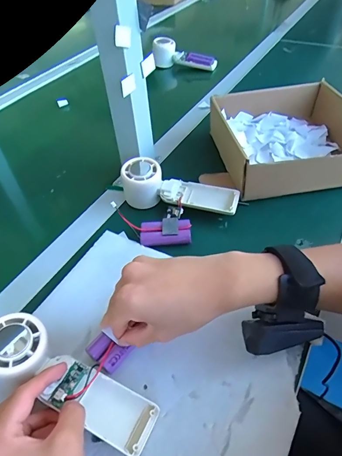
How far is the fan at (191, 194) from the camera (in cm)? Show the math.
Endpoints: (122, 183), (239, 191)
True size ≈ 16.5 cm
Apparent size = sqrt((239 - 122)^2 + (191 - 183)^2) = 117 px
Focal length ≈ 340 px
Depth = focal length * true size / apparent size = 340 * 16.5 / 117 = 47.9 cm
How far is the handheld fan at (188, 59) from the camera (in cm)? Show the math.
Endpoints: (153, 56), (216, 59)
True size ≈ 16.0 cm
Apparent size = sqrt((216 - 153)^2 + (59 - 56)^2) = 63 px
Depth = focal length * true size / apparent size = 340 * 16.0 / 63 = 86.3 cm
